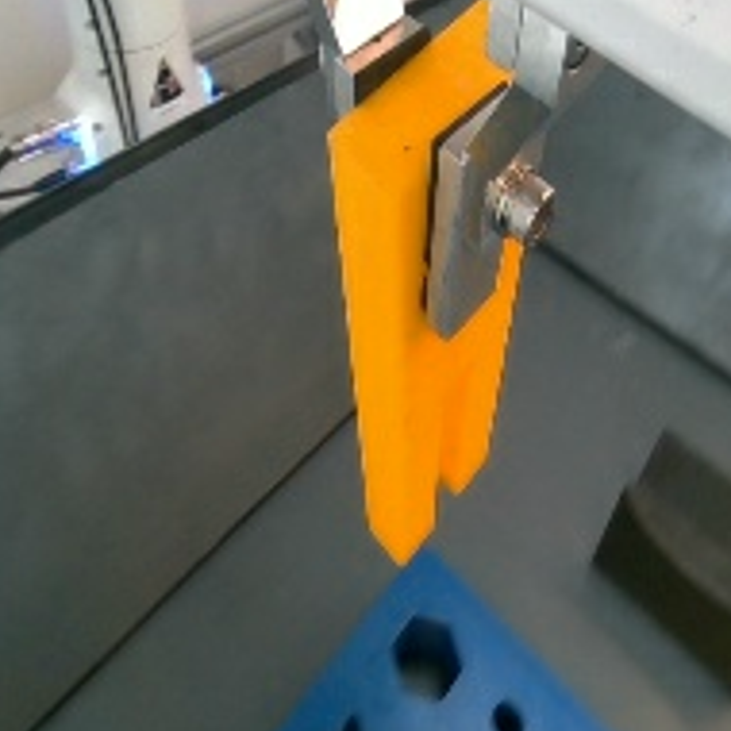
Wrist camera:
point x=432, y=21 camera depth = 594 mm.
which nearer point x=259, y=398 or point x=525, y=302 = Point x=259, y=398.
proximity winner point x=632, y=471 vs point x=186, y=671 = Point x=186, y=671.
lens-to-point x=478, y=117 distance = 111 mm.
